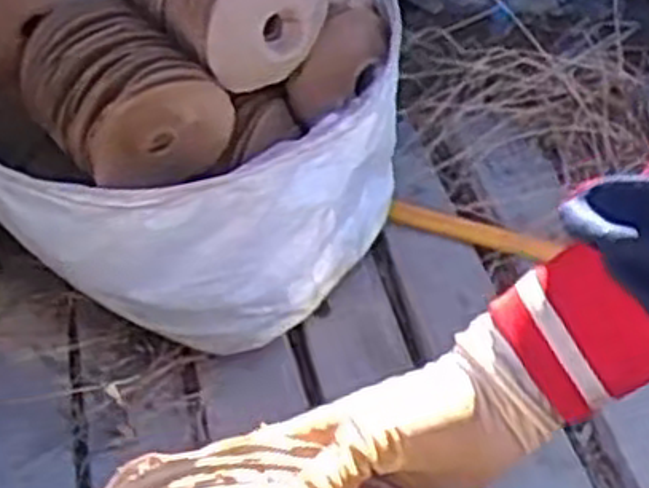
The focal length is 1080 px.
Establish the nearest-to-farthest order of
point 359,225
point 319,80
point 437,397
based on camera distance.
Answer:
1. point 437,397
2. point 319,80
3. point 359,225

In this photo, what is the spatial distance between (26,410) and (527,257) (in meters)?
0.68

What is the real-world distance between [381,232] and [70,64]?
486 mm

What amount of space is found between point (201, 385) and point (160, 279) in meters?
0.16

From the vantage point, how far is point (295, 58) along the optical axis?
3.761 ft

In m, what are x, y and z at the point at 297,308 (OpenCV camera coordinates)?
(-0.033, 0.077, 1.296)

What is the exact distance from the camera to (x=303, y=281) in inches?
50.20

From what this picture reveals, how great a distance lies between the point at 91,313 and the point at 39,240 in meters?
0.18

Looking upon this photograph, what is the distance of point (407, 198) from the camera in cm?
150.7

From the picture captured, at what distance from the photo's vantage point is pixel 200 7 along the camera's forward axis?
1094mm

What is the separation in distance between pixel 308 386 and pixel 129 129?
40.7cm

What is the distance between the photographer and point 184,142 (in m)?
1.11

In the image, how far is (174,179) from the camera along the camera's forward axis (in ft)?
3.70

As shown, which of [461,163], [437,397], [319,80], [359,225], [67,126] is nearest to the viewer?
[437,397]

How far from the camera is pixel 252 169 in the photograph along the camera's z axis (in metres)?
1.13

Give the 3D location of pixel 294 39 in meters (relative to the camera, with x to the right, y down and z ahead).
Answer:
(-0.032, -0.216, 1.127)

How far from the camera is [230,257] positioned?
1.20 meters

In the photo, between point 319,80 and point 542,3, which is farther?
point 542,3

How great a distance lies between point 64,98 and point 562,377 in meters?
0.74

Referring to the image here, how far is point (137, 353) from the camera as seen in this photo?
130.7cm

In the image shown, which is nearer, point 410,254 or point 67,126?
point 67,126

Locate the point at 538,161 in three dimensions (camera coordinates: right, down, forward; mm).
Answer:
(308, -119, 1574)

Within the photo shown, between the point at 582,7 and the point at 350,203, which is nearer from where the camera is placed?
the point at 350,203
